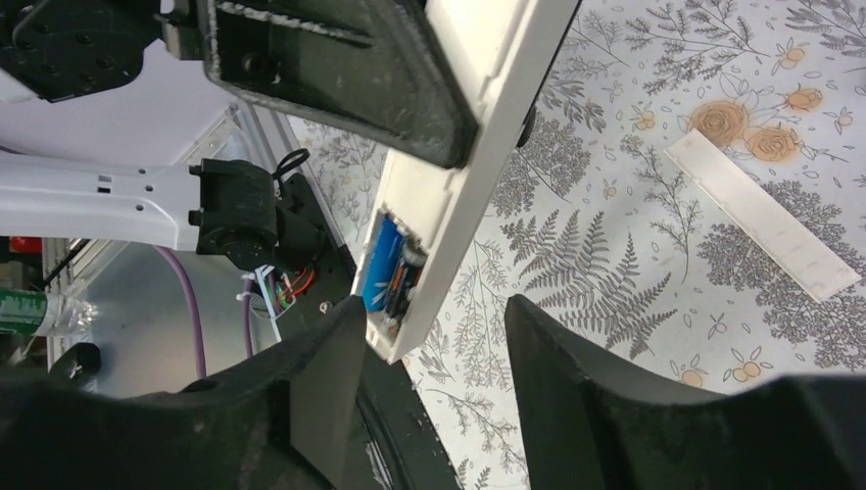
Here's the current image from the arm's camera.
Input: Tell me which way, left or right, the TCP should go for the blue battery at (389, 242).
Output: Left
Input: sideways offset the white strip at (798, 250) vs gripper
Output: 24.6 centimeters right
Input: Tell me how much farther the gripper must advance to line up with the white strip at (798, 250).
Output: ~10.9 centimeters
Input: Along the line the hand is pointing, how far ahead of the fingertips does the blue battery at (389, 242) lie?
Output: ~1.5 centimeters
